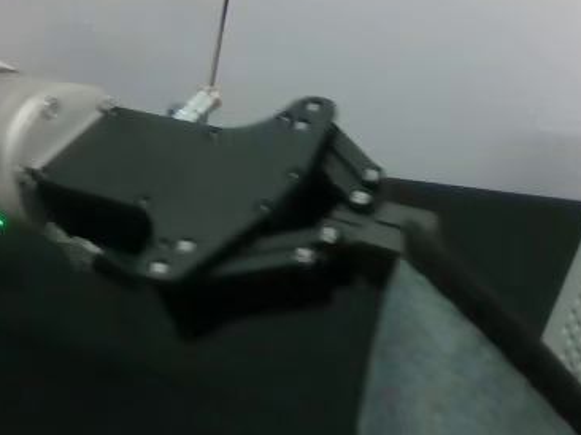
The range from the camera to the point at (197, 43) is 68.8 cm.
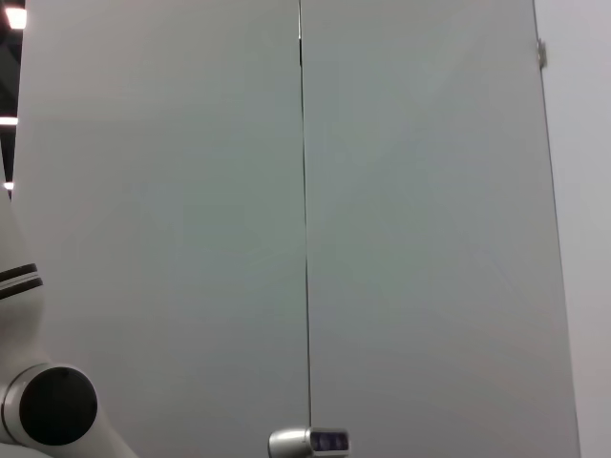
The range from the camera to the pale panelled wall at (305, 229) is 82.7 cm.
